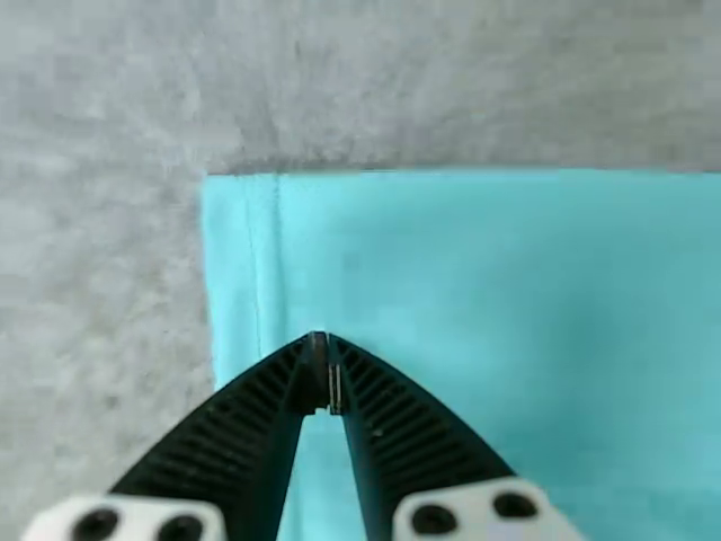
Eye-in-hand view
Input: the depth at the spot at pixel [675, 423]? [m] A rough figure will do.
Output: 0.14m from the camera.
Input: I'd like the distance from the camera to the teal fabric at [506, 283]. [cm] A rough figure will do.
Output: The camera is 14cm from the teal fabric at [506, 283].
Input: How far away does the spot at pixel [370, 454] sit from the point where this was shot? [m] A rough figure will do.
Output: Roughly 0.09m.
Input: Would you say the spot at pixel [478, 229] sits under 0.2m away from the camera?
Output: Yep.
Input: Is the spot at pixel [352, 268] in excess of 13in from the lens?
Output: Nope.
